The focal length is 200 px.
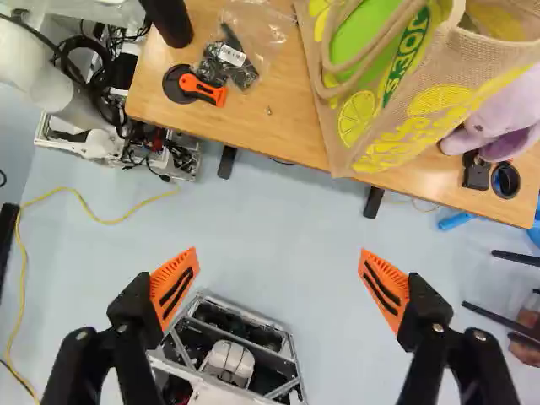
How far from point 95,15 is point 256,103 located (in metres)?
0.55

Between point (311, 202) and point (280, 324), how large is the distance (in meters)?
0.72

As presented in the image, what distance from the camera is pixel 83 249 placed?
108.2 centimetres

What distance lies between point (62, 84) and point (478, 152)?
105.6 cm

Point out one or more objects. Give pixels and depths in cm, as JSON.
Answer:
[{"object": "orange cutter", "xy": [203, 89], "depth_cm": 44.0}]

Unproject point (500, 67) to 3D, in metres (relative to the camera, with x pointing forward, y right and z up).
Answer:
(0.170, 0.199, 0.127)

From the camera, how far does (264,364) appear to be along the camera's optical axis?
77.7 cm

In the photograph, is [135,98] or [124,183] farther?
[124,183]

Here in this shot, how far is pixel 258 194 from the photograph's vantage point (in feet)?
3.79

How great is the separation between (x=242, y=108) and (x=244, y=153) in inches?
27.93

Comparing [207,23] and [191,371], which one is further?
[191,371]

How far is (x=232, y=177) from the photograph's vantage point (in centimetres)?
114.7

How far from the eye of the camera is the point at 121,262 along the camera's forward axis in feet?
3.59

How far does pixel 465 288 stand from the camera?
1223 mm

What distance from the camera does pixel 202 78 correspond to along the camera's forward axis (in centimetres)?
44.3

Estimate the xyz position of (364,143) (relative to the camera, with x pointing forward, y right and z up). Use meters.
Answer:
(0.324, 0.138, 0.108)

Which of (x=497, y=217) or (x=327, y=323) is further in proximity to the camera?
(x=327, y=323)

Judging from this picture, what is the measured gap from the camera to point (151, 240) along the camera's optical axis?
1.11 meters
